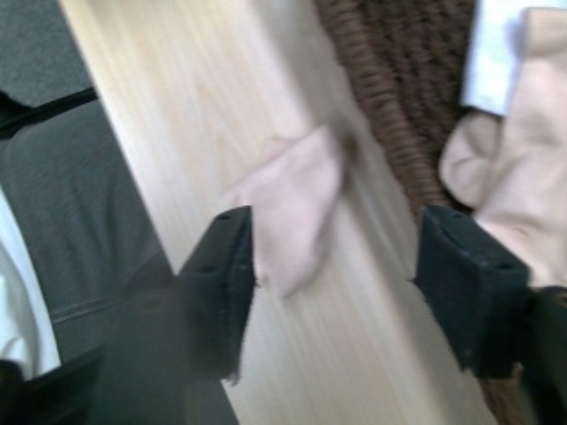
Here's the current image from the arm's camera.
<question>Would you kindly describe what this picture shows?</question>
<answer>A slightly blurry close view shows two dark gripper fingers over a pale wooden surface with a small pinkish piece of cloth on it, beside brown textured material and dark grey fabric.</answer>
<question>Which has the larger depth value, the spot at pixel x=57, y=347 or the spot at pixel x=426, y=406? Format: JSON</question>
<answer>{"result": "spot at pixel x=57, y=347"}</answer>
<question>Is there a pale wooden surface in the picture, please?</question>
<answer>Yes, there is.</answer>
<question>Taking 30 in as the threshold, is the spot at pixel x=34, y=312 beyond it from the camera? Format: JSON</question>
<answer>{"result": false}</answer>
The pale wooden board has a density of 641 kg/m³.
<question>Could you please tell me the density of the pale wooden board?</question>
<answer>The pale wooden board has a density of 641 kg/m³.</answer>
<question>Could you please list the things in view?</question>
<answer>Gripper fingers, pale wooden surface, pinkish cloths, brown textured material, dark grey fabric, white material</answer>
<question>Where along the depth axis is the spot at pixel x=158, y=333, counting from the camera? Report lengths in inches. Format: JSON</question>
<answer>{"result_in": 2.4}</answer>
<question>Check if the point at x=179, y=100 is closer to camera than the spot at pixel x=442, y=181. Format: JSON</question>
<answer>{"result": false}</answer>
